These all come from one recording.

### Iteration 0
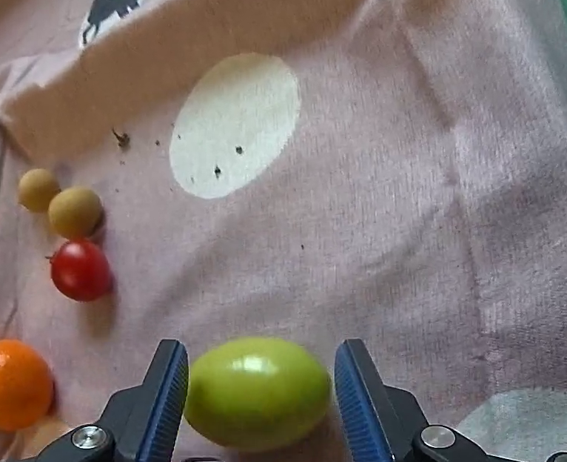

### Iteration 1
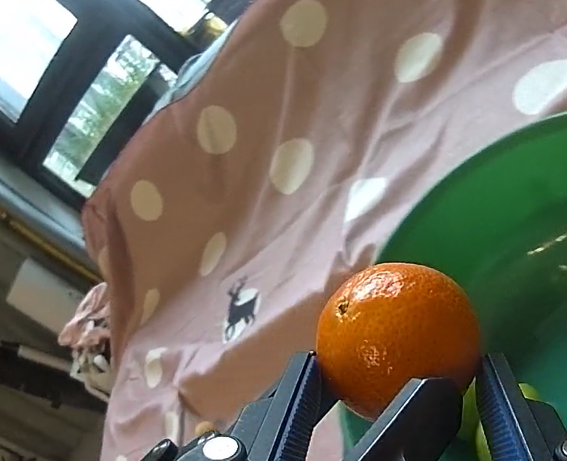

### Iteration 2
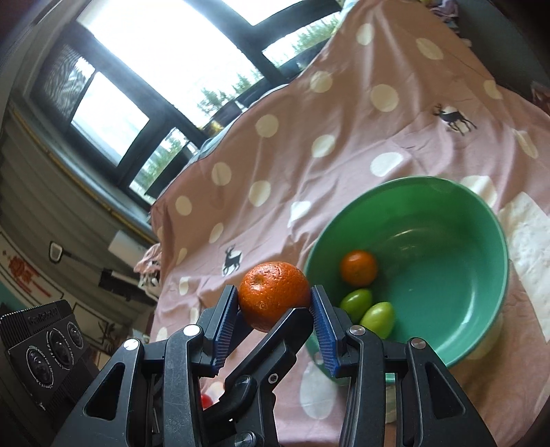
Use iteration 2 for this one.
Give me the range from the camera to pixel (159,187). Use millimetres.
Somewhere near 1326mm.
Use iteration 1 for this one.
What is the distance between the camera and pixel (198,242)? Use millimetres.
Its depth is about 702mm.
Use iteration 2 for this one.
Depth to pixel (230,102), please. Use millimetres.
It's roughly 1090mm from the lens.
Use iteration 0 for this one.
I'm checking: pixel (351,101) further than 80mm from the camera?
yes
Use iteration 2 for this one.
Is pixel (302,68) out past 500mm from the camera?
yes
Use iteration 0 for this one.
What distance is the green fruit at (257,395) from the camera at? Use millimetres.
About 116mm.
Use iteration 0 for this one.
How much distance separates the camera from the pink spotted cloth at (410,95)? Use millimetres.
Approximately 148mm.
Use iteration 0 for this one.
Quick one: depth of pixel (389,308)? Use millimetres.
It's 133mm away.
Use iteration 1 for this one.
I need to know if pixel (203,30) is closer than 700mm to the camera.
no
